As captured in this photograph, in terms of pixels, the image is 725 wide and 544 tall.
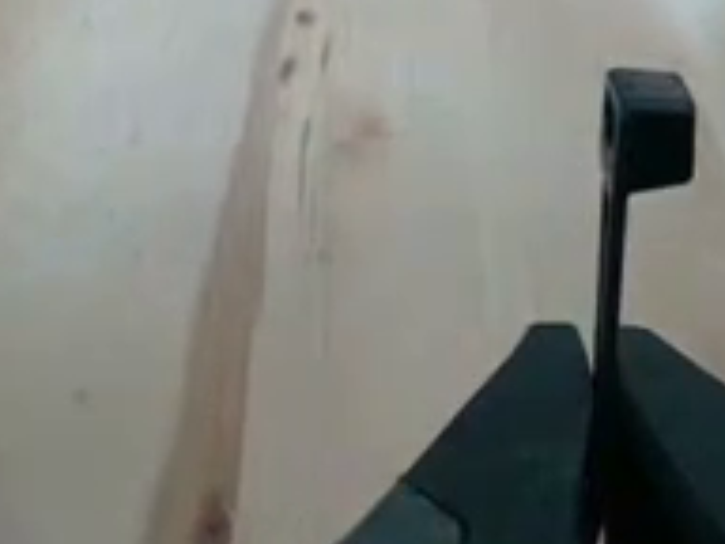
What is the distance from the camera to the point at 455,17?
26.4 cm

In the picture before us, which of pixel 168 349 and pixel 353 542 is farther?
pixel 168 349

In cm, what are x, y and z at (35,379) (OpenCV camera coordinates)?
(-4.3, 1.4, 17.0)

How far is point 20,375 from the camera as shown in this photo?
170 millimetres

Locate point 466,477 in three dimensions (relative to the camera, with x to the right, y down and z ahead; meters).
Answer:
(0.007, 0.012, 0.076)

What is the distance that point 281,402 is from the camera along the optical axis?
6.80 inches

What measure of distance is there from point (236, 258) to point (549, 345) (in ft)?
0.328

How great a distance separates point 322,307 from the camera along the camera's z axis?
7.42 inches

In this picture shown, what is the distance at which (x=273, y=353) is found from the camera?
18.0 centimetres

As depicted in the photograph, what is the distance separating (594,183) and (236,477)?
3.79 inches

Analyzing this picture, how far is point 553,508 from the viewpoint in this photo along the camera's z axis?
0.235 feet

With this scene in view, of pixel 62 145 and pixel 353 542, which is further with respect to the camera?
pixel 62 145

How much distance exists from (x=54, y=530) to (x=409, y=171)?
0.308 feet

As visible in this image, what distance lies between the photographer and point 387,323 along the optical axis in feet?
0.616

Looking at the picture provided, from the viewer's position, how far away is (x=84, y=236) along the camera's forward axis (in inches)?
7.58

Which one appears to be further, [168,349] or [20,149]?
[20,149]
